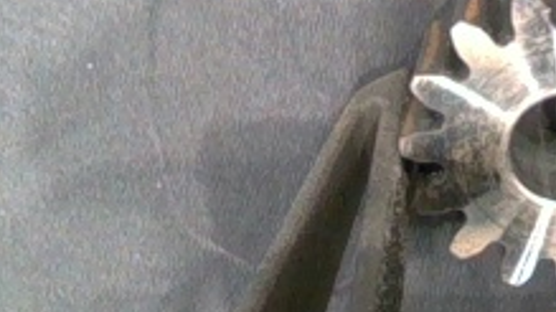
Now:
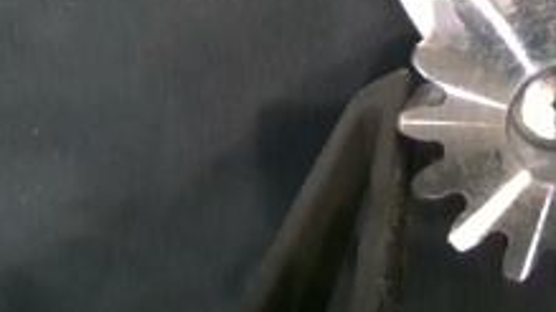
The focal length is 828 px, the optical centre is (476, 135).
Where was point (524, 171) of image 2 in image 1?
moved
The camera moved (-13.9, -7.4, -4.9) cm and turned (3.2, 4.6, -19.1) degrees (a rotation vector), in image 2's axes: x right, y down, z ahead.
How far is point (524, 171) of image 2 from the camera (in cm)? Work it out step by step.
Same point in image 1: it moved, so can't triangulate
Depth by eye ≈ 10.2 cm
